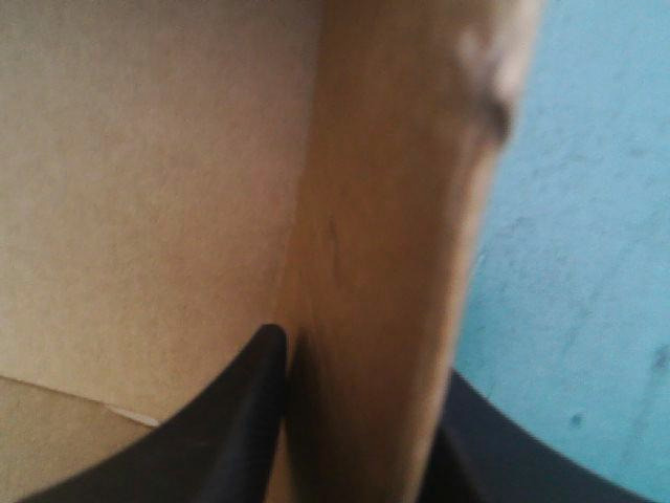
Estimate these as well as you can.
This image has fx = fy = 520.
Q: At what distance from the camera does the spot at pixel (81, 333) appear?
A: 20.9 centimeters
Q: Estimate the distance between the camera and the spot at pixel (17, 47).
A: 20.9 centimeters
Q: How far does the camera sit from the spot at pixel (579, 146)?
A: 19.3 centimeters
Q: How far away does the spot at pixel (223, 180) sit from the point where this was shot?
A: 20.3 centimeters
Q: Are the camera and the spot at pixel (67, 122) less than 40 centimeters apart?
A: yes
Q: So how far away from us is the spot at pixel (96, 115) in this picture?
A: 20.7 centimeters
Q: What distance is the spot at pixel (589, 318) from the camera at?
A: 19.1 centimeters
